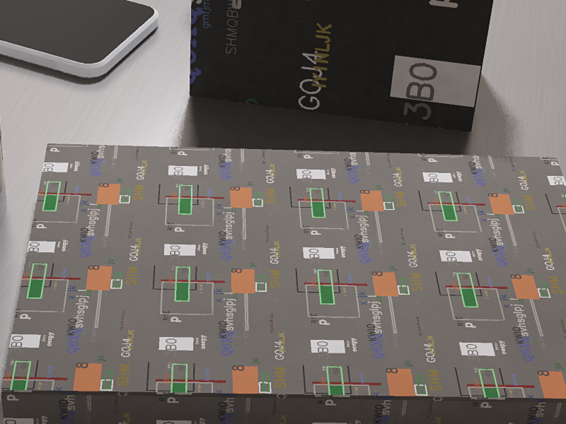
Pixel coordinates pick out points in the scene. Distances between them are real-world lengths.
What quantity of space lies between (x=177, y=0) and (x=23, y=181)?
18.7cm

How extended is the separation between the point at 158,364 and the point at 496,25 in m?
0.344

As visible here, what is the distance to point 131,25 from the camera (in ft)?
2.265

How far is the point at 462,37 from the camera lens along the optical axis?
2.009 ft

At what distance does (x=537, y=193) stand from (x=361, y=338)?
127 mm

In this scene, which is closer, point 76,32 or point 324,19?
point 324,19

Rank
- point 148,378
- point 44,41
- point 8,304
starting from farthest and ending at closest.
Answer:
point 44,41 → point 8,304 → point 148,378

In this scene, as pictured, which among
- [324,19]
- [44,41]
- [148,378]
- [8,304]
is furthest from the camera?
[44,41]

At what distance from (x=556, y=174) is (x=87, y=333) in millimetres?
223

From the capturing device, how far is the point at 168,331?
48.5 cm

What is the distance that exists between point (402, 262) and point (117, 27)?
0.239 m

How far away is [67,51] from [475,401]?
30.2 centimetres

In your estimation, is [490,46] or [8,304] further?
[490,46]

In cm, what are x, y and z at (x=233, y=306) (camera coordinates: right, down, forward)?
(-1.8, 3.5, 49.8)

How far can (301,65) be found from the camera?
2.079 feet

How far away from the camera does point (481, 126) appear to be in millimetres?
647

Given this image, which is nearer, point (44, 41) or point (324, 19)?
point (324, 19)

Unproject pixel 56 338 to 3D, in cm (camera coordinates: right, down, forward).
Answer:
(-8.1, 4.5, 47.8)

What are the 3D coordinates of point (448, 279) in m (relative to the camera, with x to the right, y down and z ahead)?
(0.064, 0.026, 0.519)

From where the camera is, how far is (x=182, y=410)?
0.463 meters

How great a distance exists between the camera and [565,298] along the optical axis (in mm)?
513

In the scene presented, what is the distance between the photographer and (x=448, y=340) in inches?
19.29

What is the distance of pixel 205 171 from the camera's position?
1.864 feet
